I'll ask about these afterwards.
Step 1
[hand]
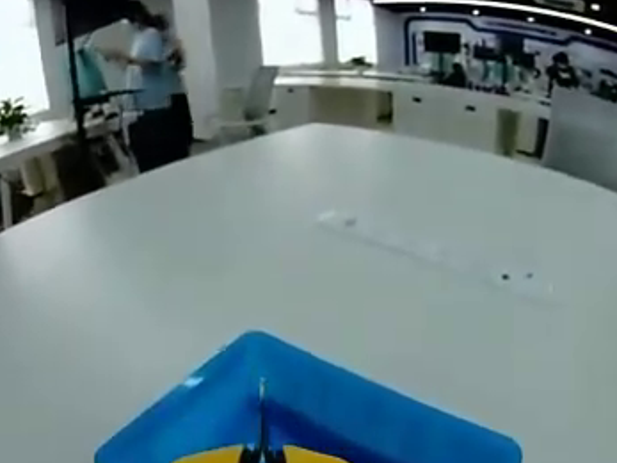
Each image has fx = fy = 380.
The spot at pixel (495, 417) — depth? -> 20.5 centimeters.
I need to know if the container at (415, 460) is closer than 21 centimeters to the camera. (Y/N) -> Y.
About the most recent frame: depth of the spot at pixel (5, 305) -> 30.8 centimeters.
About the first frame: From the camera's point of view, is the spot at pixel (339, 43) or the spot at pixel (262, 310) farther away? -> The spot at pixel (339, 43).
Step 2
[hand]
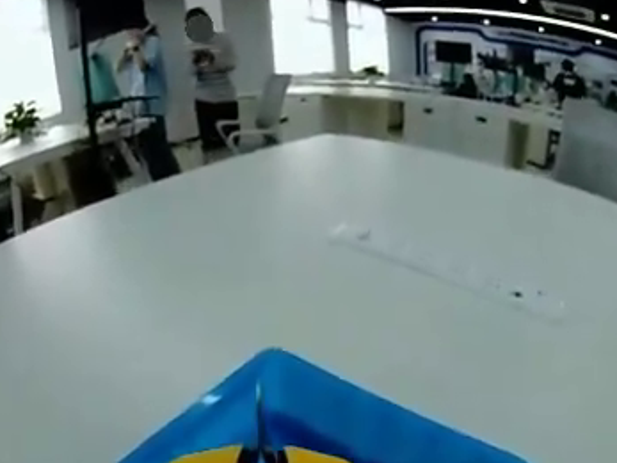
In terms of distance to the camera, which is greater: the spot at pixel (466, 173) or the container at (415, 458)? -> The spot at pixel (466, 173).
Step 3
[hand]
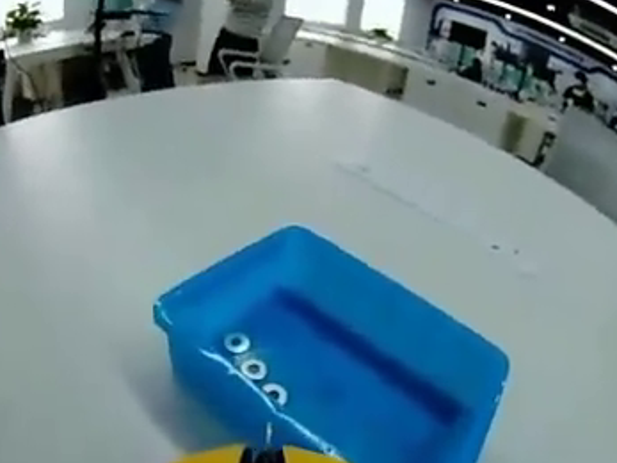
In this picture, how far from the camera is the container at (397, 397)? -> 21.1 centimeters.
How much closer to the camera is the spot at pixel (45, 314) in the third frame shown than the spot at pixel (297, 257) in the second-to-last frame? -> 22.1 centimeters.
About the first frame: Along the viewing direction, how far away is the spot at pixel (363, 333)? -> 28.6 centimeters.
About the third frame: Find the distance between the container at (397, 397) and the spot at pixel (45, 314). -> 23.6 centimeters.
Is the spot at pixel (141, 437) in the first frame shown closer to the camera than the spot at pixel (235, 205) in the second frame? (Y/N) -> Y.
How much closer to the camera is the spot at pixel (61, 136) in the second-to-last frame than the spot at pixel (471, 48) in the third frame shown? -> 195.1 centimeters.
